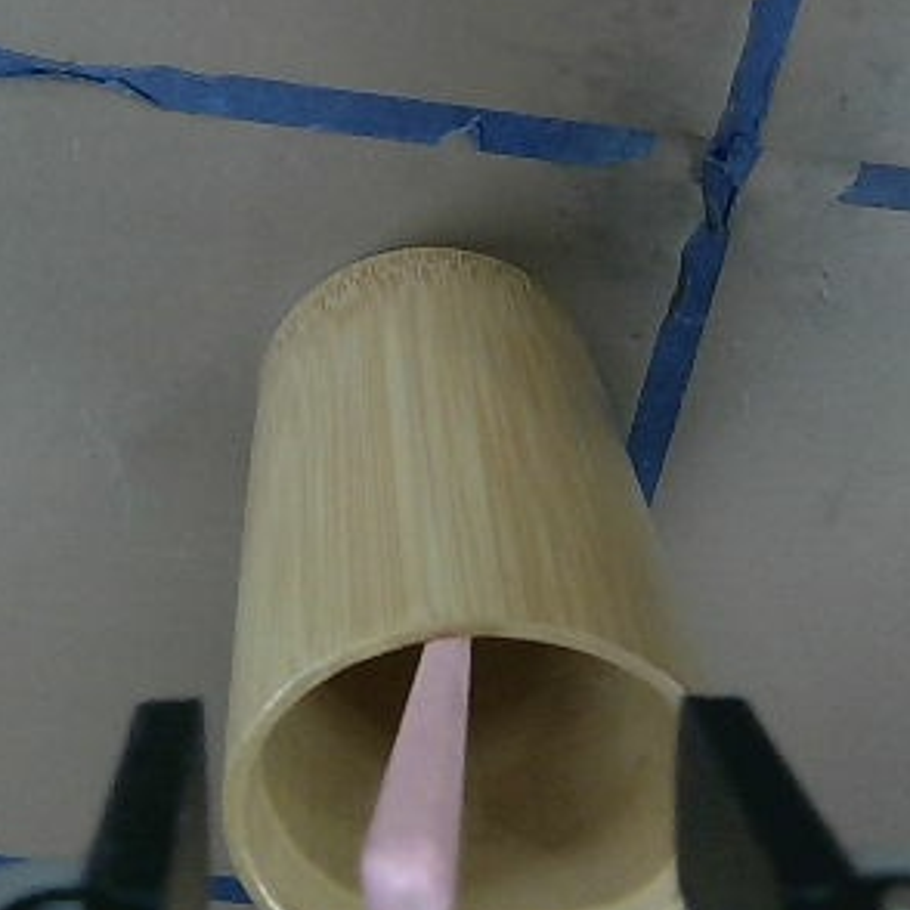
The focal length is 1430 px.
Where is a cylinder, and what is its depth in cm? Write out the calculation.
Position in the image: (441, 490)
Opposite edges: (236, 620), (673, 620)
Size in pixels = 673 − 236 = 437 px
Physical size ≈ 7.2 cm
Depth = focal length × physical size ÷ size in pixels = 1430 × 7.2 ÷ 437 = 23.6 cm
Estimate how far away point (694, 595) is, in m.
0.365
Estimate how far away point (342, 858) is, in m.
0.250
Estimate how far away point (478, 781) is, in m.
0.282
